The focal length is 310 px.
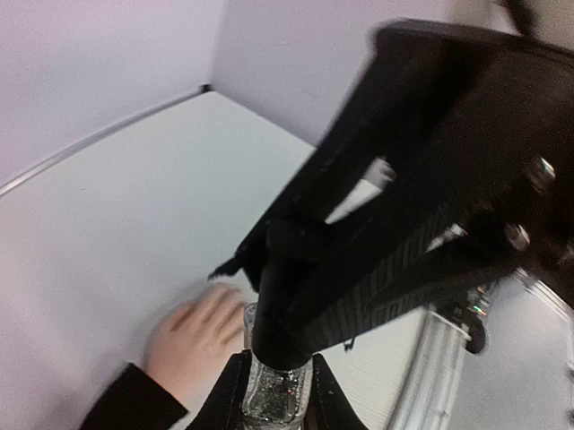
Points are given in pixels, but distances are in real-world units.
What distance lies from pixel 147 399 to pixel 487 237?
331 mm

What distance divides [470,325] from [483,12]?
0.603 m

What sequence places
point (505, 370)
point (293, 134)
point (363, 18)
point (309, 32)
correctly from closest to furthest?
point (505, 370) → point (363, 18) → point (309, 32) → point (293, 134)

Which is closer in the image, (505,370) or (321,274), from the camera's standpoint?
(321,274)

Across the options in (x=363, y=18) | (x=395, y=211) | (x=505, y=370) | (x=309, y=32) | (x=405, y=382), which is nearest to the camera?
(x=395, y=211)

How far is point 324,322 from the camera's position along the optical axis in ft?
0.205

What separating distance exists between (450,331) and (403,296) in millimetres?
513

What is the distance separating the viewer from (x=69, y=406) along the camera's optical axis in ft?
0.800

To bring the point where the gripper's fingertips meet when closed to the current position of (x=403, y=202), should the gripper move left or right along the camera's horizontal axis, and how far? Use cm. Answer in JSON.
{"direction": "right", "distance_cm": 2.3}

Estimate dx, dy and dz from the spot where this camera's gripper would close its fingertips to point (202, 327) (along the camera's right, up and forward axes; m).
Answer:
(-0.093, -0.090, 0.247)

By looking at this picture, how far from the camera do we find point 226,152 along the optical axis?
24.82 inches

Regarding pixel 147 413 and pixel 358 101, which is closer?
pixel 358 101

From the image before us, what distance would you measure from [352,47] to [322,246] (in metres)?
0.655

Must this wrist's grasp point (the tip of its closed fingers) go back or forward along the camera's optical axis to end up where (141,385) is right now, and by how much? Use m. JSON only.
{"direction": "forward", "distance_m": 0.173}

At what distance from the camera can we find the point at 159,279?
39.9cm

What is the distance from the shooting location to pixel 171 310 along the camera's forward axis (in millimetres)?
373

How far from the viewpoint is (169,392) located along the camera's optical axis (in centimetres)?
26.8

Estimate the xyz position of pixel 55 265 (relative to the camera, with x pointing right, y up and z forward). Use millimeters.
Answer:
(-322, -81, 354)

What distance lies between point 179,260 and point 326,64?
1.714 feet

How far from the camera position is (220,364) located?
0.325 metres

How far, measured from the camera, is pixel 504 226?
0.075 m

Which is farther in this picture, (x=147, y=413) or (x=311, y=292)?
(x=147, y=413)

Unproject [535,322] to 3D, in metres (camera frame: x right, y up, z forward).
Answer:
(0.637, -0.279, 0.536)

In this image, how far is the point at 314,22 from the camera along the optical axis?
0.599 metres

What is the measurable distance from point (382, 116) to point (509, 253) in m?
0.054

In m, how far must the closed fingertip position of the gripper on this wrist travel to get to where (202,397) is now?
0.288

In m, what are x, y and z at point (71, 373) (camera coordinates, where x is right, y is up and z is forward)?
(-0.249, -0.196, 0.271)
